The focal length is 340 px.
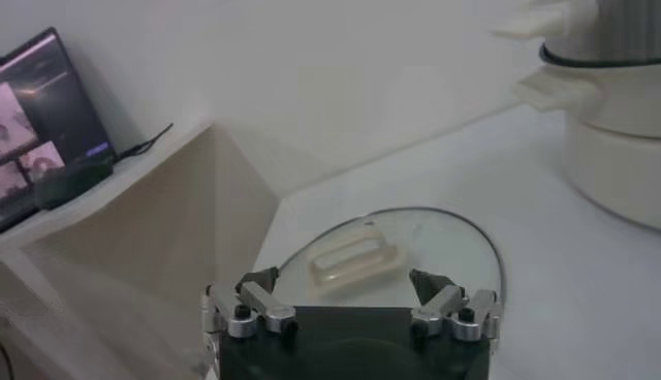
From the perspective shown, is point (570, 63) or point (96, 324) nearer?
point (570, 63)

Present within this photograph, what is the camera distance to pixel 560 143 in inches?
17.38

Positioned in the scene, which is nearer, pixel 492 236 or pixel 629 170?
pixel 629 170

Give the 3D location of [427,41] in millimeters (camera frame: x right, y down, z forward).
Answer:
(157, -247, 558)

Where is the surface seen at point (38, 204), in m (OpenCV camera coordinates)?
(-0.378, 0.017, 0.433)

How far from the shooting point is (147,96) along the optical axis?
644 mm

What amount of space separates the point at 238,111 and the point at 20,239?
1.230 feet

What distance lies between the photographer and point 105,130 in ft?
2.090

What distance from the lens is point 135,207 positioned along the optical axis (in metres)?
0.747

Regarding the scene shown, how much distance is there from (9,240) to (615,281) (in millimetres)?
609

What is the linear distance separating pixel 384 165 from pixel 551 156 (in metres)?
0.262

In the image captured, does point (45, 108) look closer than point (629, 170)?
No

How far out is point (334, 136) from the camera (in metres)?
0.648

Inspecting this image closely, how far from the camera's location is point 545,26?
9.31 inches

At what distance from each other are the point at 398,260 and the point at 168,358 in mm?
950

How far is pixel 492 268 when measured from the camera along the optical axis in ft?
1.034

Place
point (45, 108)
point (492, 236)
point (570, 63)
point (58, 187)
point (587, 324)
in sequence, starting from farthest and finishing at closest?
point (45, 108)
point (58, 187)
point (492, 236)
point (570, 63)
point (587, 324)

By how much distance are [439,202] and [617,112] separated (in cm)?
22.2

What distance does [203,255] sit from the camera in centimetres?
79.8

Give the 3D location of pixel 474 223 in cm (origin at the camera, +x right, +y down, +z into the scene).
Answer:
(16.0, 3.6, 38.1)

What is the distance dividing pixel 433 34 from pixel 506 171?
264 millimetres

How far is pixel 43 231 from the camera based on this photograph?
1.243ft

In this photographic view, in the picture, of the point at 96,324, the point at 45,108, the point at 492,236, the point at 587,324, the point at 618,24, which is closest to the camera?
the point at 618,24
